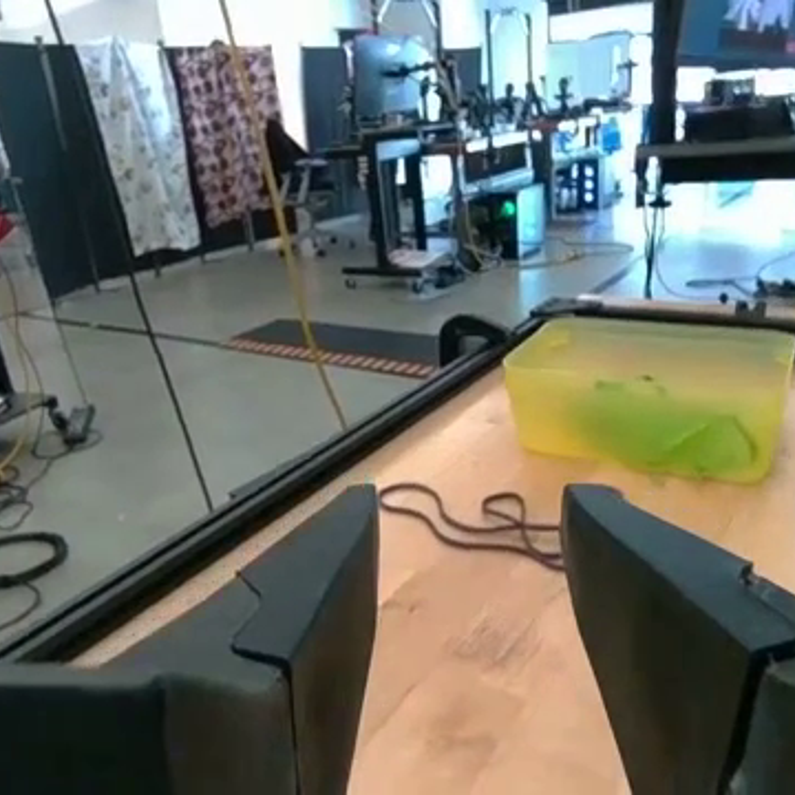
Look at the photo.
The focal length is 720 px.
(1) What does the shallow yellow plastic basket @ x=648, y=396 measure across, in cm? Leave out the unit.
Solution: 17.5
